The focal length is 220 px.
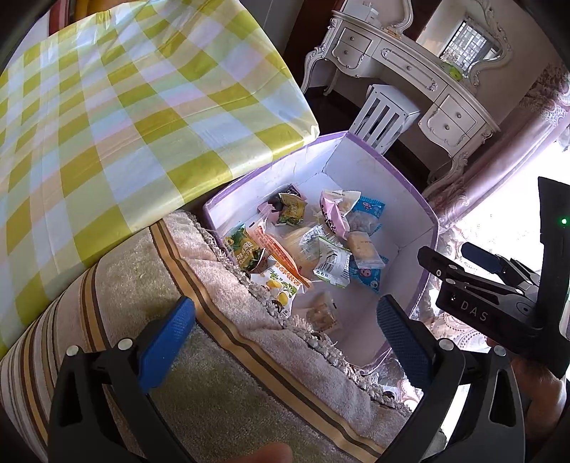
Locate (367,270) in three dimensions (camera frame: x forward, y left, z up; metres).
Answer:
(0.314, -0.124, -0.050)

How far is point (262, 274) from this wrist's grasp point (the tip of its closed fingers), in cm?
9.2

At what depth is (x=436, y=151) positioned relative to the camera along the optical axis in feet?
4.201

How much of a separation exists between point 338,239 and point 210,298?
24.6 cm

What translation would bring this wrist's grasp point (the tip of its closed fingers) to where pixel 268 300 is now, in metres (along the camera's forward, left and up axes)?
(0.009, 0.011, -0.007)

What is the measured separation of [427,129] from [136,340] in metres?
1.343

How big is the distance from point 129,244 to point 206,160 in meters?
0.111

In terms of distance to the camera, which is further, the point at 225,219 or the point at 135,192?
the point at 225,219

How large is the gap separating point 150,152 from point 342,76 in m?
1.827

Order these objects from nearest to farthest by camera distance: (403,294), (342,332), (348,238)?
(403,294) → (342,332) → (348,238)

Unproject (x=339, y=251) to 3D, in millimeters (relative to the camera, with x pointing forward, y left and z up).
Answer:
(287, -72, -19)

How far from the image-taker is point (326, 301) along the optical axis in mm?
305

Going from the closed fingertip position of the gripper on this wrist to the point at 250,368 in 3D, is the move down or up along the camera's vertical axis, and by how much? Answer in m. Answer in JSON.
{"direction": "down", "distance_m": 0.024}

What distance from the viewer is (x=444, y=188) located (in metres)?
1.015

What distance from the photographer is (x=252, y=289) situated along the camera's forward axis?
14.3 centimetres

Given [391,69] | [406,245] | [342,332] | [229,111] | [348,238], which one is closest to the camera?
[229,111]

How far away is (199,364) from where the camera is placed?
3.20 inches

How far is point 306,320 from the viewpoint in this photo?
0.932 feet

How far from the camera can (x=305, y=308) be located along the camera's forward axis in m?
0.291

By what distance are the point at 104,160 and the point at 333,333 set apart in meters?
0.368

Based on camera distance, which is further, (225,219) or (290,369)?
(225,219)

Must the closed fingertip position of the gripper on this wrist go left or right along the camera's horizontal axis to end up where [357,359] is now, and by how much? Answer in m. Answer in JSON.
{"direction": "right", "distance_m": 0.082}

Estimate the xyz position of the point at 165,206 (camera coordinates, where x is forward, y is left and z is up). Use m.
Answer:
(0.171, 0.106, 0.027)

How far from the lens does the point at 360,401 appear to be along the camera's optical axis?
80 millimetres

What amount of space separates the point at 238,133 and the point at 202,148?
0.048m

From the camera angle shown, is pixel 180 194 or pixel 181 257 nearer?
pixel 181 257

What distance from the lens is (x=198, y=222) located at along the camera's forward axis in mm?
206
